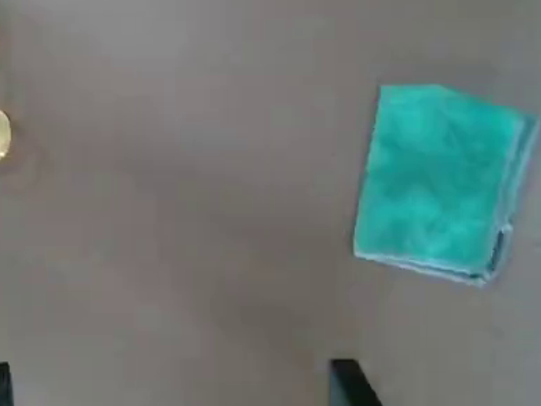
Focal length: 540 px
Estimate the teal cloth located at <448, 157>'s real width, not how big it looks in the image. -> 12 cm
